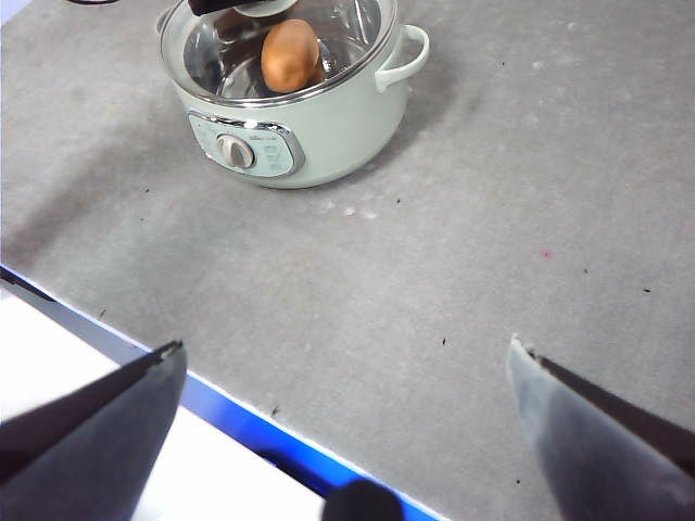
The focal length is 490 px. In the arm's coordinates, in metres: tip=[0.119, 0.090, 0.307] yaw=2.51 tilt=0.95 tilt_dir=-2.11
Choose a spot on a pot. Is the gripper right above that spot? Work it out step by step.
Pot: pixel (299, 124)
Where the gripper would land: (398, 496)
Error right in the image: about -0.075 m
Error up in the image: about 0.296 m
Image right, in the arm's axes = (cos(yaw), sin(yaw)) = (cos(2.51), sin(2.51)) = (-0.807, 0.590)
Image up, in the arm's axes = (-sin(yaw), cos(yaw)) = (-0.590, -0.807)
Move = error right * image right + error up * image up = -0.075 * (-0.807, 0.590) + 0.296 * (-0.590, -0.807) = (-0.114, -0.283) m
New position = tip + move = (0.119, 0.090) + (-0.114, -0.283) = (0.005, -0.193) m
Distance to move = sqrt((-0.114)^2 + (-0.283)^2) = 0.305 m
Lined up (within 0.02 m)? 0.305 >= 0.02, so no
